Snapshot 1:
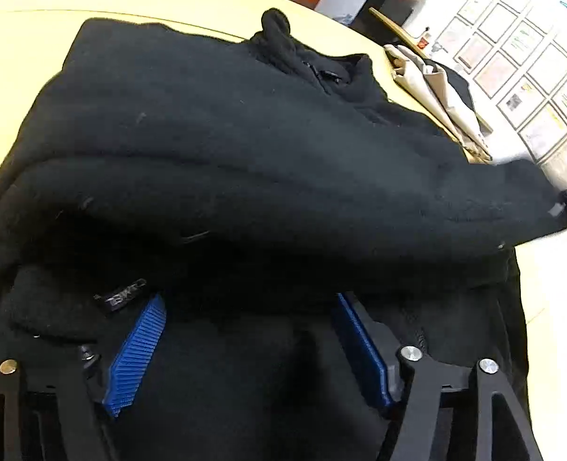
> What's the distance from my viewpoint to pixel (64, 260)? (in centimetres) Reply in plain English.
The distance between the camera and pixel (64, 260) comes out to 8.8 cm.
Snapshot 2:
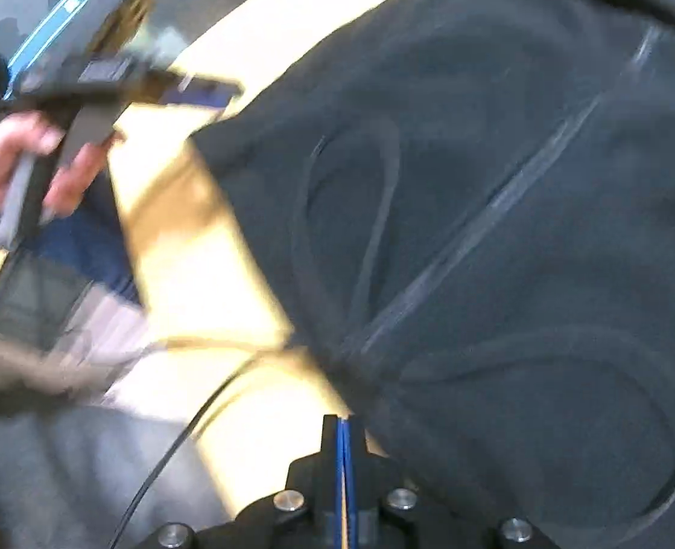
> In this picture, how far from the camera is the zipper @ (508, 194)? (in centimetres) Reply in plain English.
The camera sees the zipper @ (508, 194) at a depth of 20.2 cm.
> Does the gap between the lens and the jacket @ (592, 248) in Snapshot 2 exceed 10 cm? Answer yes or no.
yes
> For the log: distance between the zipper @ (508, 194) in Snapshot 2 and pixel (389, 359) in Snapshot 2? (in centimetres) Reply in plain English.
The estimated distance from pixel (389, 359) in Snapshot 2 to the zipper @ (508, 194) in Snapshot 2 is 12.0 cm.
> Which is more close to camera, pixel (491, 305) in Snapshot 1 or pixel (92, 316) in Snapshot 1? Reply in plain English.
Of pixel (491, 305) in Snapshot 1 and pixel (92, 316) in Snapshot 1, the camera is closer to pixel (92, 316) in Snapshot 1.
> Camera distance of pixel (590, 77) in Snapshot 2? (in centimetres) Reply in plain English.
The estimated depth of pixel (590, 77) in Snapshot 2 from the camera is 21.2 cm.
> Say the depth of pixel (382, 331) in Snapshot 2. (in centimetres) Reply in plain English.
Looking through the camera, pixel (382, 331) in Snapshot 2 is about 19.8 cm away.
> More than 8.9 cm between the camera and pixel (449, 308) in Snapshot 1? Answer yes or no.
yes
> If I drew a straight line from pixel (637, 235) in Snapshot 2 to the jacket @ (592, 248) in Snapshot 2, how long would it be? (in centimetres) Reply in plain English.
The vector from pixel (637, 235) in Snapshot 2 to the jacket @ (592, 248) in Snapshot 2 has a length of 3.2 cm.
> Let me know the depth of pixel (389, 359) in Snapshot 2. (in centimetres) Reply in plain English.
Seen from the camera, pixel (389, 359) in Snapshot 2 lies at a depth of 18.9 cm.
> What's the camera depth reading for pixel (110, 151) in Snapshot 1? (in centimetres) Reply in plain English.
Pixel (110, 151) in Snapshot 1 sits 7.8 cm from the camera.
